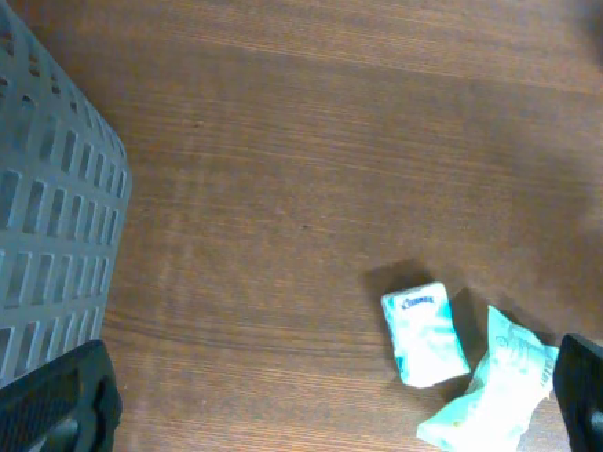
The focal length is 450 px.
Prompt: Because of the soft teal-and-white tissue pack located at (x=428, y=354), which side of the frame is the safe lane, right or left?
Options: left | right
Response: left

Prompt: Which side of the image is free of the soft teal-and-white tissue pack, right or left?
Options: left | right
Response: left

